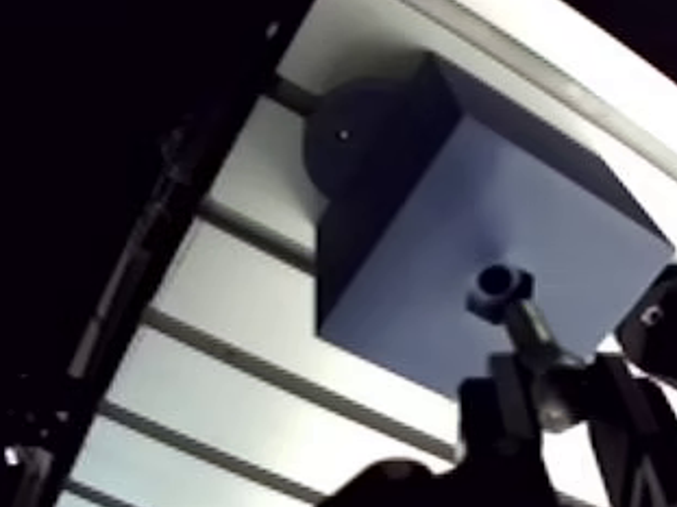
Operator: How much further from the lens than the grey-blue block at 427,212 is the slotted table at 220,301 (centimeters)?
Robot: about 9.2 centimetres
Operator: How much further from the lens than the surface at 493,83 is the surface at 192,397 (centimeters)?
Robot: about 5.4 centimetres
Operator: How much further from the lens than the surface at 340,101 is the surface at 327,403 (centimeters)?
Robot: about 6.9 centimetres
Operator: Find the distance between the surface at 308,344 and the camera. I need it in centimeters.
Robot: about 31.6 centimetres
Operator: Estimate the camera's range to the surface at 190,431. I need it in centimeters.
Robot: about 33.4 centimetres
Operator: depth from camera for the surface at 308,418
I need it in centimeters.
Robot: about 33.3 centimetres
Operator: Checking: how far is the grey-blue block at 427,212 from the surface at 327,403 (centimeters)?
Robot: about 14.1 centimetres
